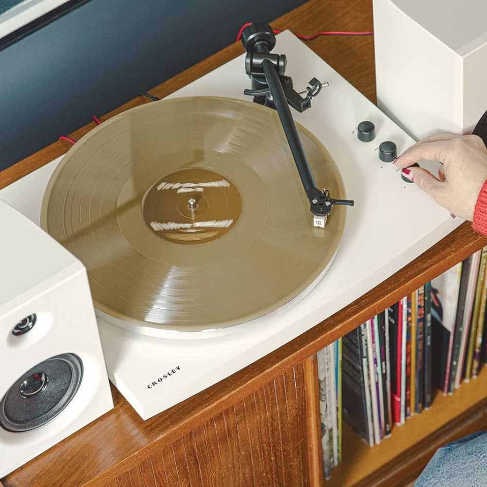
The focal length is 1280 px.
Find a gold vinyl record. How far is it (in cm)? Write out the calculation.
Pixel: (192, 214)
Edges: (44, 206), (343, 221)
Size in the image = sqrt((343 - 44)^2 + (221 - 206)^2) = 299 px
Real size: about 30.0 cm
Depth = focal length * real size / size in the image = 1280 * 30.0 / 299 = 128.4 cm
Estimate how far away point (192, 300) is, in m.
1.220
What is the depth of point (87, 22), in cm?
152.8
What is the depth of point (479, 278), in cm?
150.5
